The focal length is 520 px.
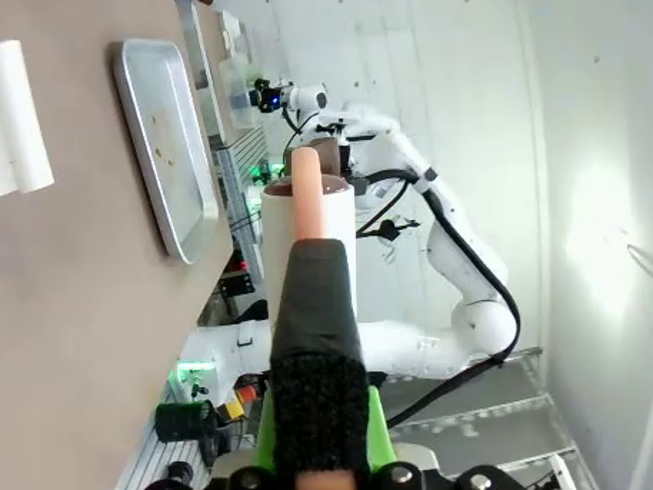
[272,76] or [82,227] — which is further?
[272,76]

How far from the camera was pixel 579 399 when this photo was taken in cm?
341.1

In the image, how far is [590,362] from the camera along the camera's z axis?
3172 millimetres

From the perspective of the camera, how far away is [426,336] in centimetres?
102.5

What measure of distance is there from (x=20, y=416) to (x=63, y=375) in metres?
0.081

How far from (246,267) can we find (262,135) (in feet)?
3.115

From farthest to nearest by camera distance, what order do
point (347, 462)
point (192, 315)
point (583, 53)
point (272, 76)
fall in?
point (272, 76), point (583, 53), point (192, 315), point (347, 462)

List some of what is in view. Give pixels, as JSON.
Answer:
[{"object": "lint roller", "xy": [306, 193]}]

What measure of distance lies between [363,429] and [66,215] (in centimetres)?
49.5

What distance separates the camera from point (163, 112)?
848 mm

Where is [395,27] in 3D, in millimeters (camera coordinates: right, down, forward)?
(517, -1567, 3524)

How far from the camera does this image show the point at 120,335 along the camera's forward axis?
1.902 ft

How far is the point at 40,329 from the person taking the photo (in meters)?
0.424

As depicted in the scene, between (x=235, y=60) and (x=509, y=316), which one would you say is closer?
(x=509, y=316)

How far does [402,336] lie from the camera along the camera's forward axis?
1.021 meters

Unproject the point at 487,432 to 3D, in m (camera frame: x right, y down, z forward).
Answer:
(1.251, 1.412, 3.663)

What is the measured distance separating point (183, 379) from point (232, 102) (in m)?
1.429

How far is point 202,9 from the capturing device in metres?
1.927
